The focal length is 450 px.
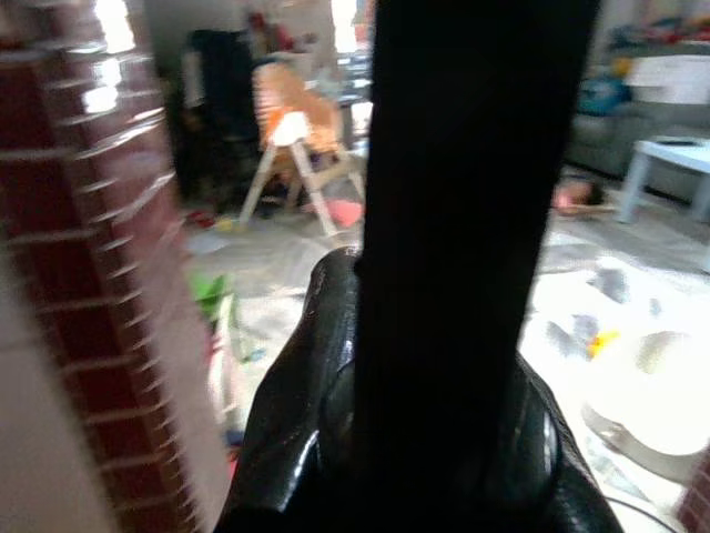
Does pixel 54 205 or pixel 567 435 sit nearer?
pixel 567 435

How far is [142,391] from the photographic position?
1.147 feet

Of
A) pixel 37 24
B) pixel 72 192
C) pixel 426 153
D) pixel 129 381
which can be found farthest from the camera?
pixel 129 381

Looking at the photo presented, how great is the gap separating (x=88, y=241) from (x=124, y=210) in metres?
0.030

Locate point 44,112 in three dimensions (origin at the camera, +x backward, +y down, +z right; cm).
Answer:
(-25.1, -8.4, -17.4)

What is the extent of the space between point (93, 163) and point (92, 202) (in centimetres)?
2.4

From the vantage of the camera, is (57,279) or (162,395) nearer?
(57,279)

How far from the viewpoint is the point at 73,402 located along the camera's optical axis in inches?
13.81

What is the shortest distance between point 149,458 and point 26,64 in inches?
12.06

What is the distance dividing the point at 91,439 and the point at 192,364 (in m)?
0.104

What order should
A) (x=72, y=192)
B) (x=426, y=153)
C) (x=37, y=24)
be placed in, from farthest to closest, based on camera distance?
(x=72, y=192) > (x=37, y=24) > (x=426, y=153)

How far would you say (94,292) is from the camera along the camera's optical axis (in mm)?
306

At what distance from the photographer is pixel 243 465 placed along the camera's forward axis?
63mm

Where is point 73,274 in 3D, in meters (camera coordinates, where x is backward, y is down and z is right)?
(-0.299, 0.007, -0.189)

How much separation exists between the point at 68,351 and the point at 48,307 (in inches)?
1.53

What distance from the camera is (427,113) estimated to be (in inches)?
1.89

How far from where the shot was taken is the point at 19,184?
0.270 m

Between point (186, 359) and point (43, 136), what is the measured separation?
23.3 centimetres

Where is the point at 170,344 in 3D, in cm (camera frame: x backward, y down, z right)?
(-37.3, 6.7, -15.5)

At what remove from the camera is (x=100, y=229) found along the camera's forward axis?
0.286 meters

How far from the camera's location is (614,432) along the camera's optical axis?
3.541 feet

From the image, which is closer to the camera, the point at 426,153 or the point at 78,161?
the point at 426,153

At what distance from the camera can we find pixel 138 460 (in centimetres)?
38.4
